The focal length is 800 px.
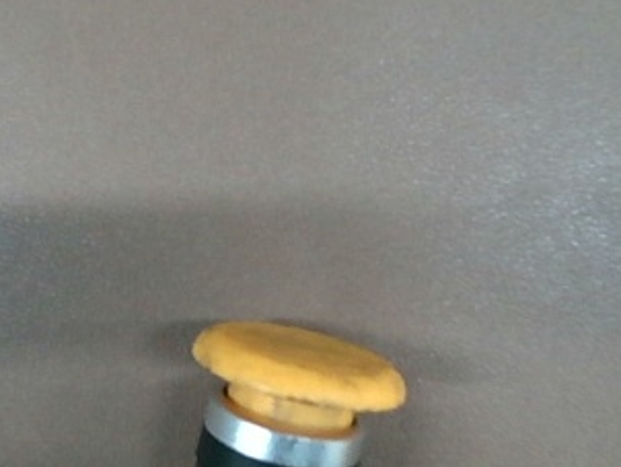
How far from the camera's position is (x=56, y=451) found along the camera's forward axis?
163mm

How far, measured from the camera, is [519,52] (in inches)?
6.40

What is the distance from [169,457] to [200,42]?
0.086 m

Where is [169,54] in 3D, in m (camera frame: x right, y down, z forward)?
(-0.029, -0.037, 0.164)

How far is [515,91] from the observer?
0.162 m

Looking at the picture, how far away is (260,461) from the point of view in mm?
132

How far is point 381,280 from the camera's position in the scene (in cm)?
16.3

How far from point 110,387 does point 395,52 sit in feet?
0.297

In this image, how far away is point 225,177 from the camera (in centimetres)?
16.3

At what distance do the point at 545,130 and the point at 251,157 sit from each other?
5.9 centimetres

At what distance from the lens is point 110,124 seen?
16.4 cm

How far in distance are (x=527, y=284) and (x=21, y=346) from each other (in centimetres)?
10.5

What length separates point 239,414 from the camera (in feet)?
0.441

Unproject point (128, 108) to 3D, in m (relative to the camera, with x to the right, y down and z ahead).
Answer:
(-0.038, -0.026, 0.164)

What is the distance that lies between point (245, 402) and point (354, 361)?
2.1 cm

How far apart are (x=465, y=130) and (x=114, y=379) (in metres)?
0.088

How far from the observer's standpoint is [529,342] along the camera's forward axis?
162 mm

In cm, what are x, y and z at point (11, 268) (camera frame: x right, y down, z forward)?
(-6.3, 0.7, 16.4)
